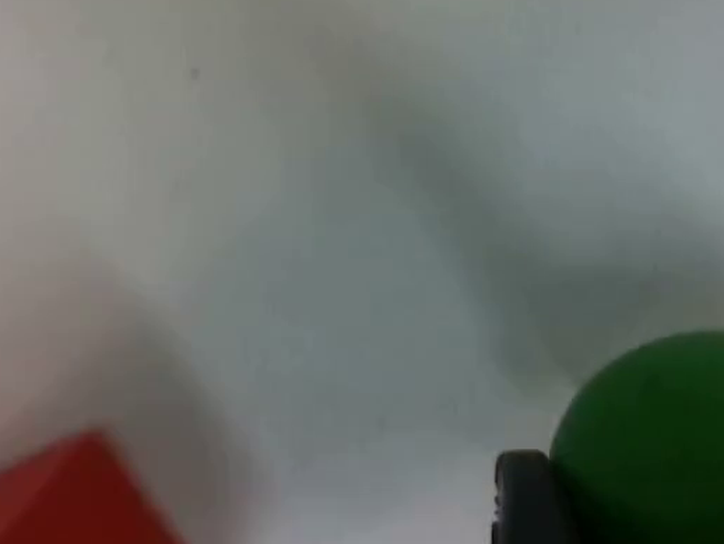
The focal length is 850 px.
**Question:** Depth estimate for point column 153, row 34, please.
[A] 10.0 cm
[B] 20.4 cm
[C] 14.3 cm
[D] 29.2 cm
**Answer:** [C]

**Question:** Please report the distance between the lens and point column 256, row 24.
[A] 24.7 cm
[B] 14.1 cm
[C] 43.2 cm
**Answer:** [B]

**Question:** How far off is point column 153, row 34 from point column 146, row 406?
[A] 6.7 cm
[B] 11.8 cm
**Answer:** [A]

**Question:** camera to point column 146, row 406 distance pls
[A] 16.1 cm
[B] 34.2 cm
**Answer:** [A]

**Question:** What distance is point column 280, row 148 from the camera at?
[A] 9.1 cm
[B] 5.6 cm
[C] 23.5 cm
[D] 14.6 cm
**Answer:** [D]

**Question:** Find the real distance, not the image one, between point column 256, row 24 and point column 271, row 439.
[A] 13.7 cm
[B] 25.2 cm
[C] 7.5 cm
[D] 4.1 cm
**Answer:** [C]

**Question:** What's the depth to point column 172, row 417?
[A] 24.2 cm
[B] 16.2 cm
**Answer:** [B]

